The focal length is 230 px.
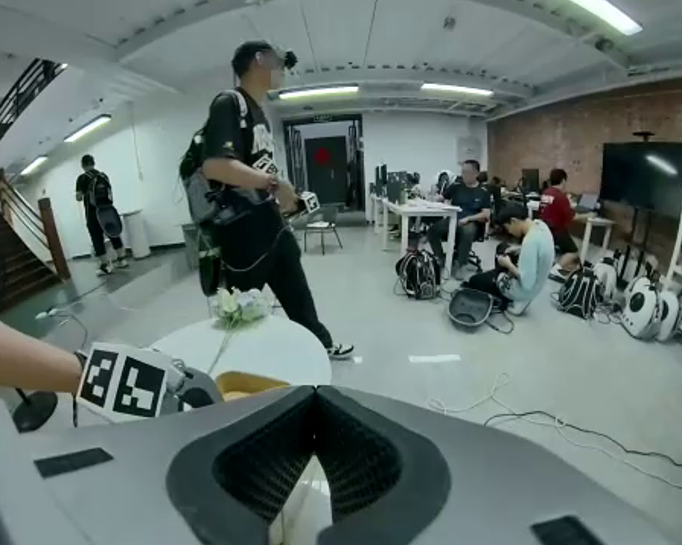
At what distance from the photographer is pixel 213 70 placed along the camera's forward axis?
2.418 meters

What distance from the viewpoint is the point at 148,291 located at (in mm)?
2360

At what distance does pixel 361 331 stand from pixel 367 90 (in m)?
4.481

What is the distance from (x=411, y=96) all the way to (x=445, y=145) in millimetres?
1484

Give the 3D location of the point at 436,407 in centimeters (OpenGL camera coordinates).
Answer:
(53.3, -72.8, -112.0)

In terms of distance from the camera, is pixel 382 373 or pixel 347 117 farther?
pixel 347 117

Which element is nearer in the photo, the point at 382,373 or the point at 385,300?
the point at 382,373

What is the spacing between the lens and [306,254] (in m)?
3.630

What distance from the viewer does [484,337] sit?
159.1cm

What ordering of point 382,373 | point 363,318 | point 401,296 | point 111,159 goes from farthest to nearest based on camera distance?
1. point 111,159
2. point 401,296
3. point 363,318
4. point 382,373

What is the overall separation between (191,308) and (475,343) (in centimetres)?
271.2

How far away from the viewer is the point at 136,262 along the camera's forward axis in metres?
2.765

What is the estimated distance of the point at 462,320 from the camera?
175.7 centimetres

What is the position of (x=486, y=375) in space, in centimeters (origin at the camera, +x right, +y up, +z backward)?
(91.3, -62.7, -125.6)

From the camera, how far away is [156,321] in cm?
191.1

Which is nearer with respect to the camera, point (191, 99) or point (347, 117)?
point (191, 99)

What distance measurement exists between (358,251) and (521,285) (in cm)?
234.4

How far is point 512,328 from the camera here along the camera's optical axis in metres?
1.632

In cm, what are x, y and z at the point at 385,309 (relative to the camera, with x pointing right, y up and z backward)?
(40.8, -33.5, -205.9)

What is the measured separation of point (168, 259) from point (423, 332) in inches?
134.91

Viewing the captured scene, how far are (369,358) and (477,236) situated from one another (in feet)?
6.386

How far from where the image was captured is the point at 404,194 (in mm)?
2452

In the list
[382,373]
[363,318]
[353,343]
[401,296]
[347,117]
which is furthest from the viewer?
[347,117]
